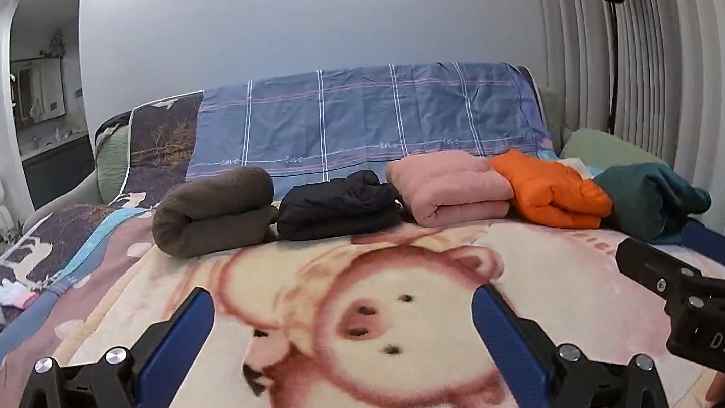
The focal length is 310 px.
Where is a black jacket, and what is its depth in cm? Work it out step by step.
Pixel: (340, 211)
Endpoints: (276, 223), (397, 193)
Size in the image = √((397 - 276)² + (223 - 193)²) = 125 px
Actual size ≈ 23.1 cm
Depth = focal length · actual size / size in the image = 310 · 23.1 / 125 = 57.3 cm
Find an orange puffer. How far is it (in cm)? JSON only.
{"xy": [552, 195], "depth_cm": 49.6}
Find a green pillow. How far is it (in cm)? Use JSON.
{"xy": [607, 147], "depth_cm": 91.4}
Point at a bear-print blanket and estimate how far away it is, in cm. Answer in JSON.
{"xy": [375, 326], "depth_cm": 35.3}
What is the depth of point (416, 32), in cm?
131.4
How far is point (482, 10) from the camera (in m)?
1.281
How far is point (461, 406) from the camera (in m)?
0.235
